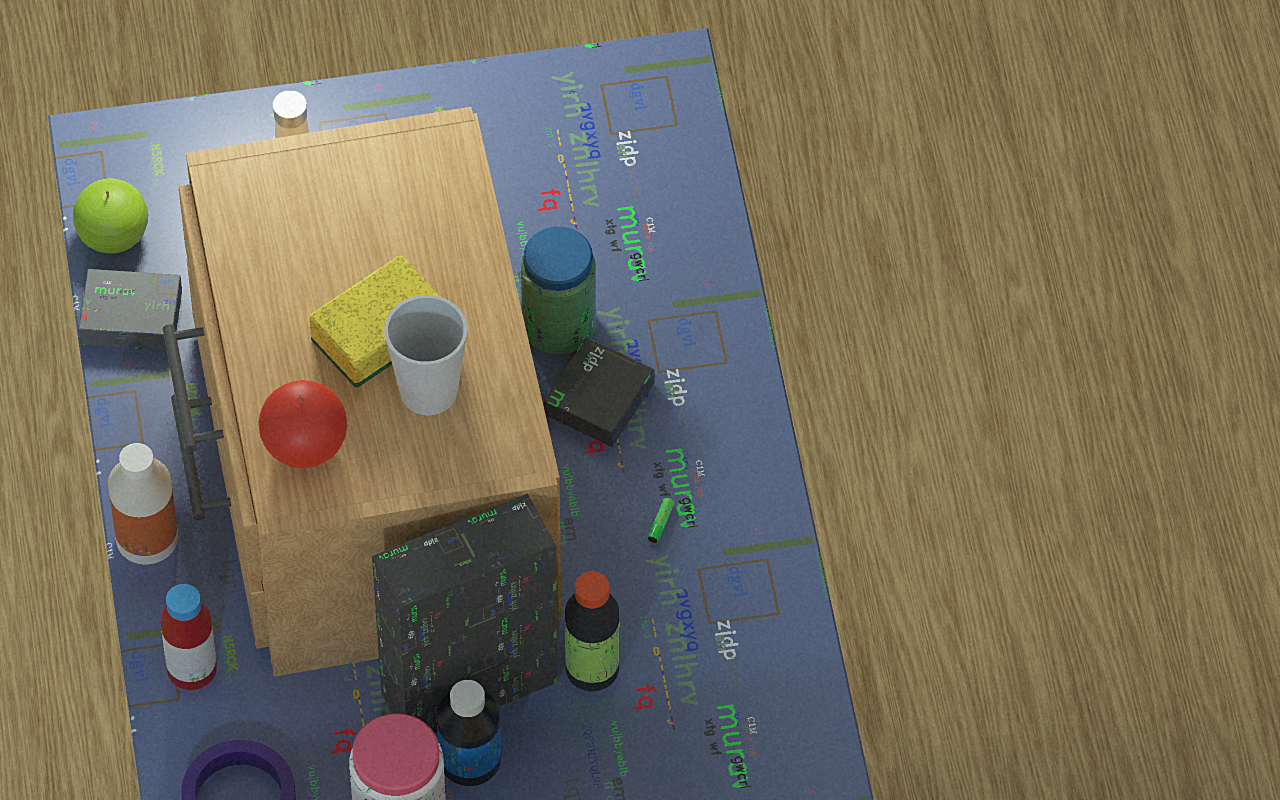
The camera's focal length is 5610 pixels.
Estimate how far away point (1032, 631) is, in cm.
613.6
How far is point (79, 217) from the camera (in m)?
5.215
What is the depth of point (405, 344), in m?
4.853
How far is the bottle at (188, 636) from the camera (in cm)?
492.3
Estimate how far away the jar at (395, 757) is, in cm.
481.7
